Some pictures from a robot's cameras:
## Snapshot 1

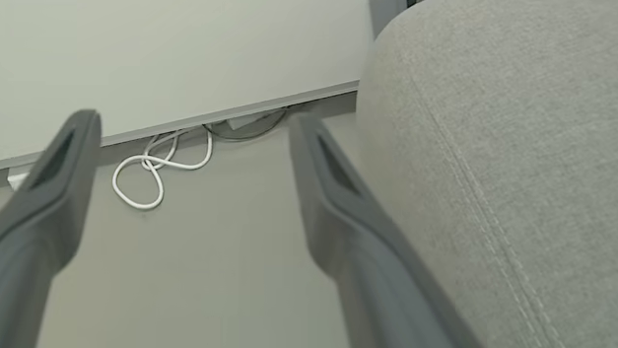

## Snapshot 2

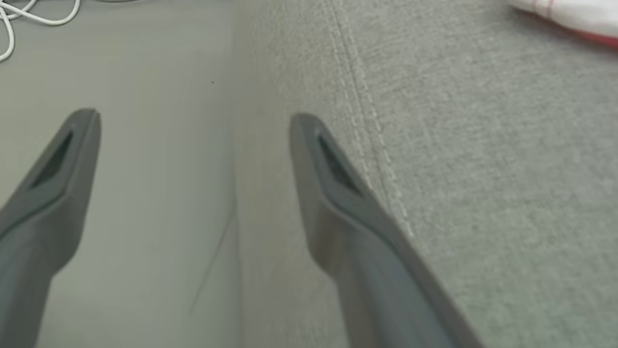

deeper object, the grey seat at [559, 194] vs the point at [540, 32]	the point at [540, 32]
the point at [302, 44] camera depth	23 cm
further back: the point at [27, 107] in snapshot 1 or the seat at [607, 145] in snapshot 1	the point at [27, 107] in snapshot 1
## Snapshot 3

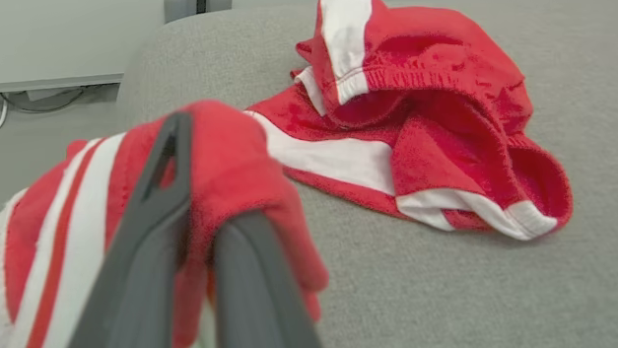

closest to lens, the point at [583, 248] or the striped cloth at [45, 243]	the striped cloth at [45, 243]
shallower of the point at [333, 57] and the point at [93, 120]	the point at [333, 57]
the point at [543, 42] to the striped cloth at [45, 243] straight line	49 cm
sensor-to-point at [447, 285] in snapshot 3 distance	29 cm
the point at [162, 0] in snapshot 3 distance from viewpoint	76 cm
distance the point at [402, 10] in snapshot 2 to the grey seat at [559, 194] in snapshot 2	9 cm
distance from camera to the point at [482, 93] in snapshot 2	18 cm
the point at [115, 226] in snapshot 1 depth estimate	79 cm
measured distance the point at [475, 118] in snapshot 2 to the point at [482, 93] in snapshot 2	1 cm
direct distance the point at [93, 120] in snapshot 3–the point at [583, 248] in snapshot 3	79 cm
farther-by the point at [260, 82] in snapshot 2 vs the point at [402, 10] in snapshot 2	5 cm
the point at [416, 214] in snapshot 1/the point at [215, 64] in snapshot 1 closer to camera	the point at [416, 214] in snapshot 1
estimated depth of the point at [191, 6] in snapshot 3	78 cm
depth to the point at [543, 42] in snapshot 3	49 cm
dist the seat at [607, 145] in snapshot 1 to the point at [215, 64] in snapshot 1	61 cm
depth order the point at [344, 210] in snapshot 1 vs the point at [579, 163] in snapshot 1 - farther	the point at [579, 163] in snapshot 1
